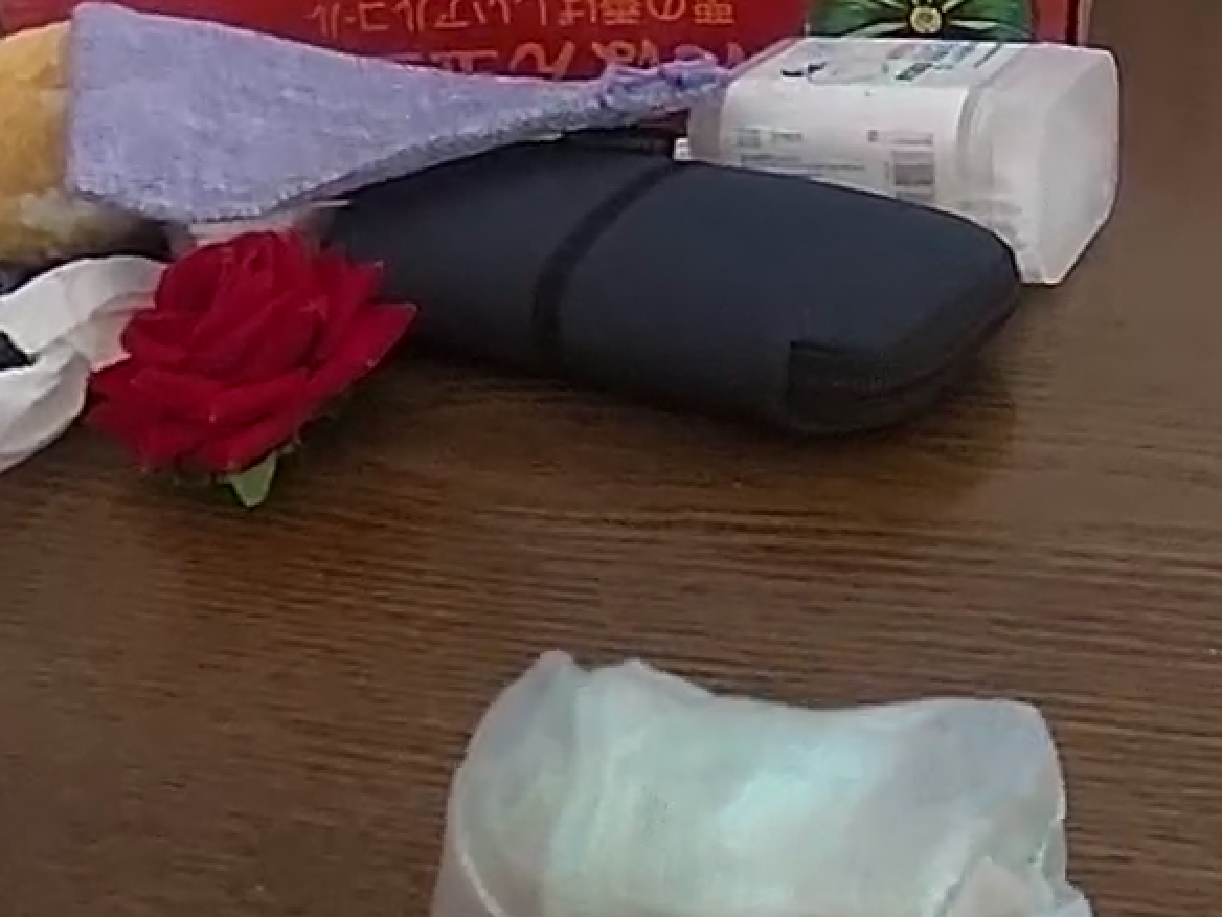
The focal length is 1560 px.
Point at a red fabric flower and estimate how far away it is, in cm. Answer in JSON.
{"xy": [245, 333], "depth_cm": 26.8}
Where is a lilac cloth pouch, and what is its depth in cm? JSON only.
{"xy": [189, 126], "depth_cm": 29.9}
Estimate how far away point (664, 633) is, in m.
0.240
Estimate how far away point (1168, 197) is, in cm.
37.9
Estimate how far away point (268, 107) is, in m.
0.324
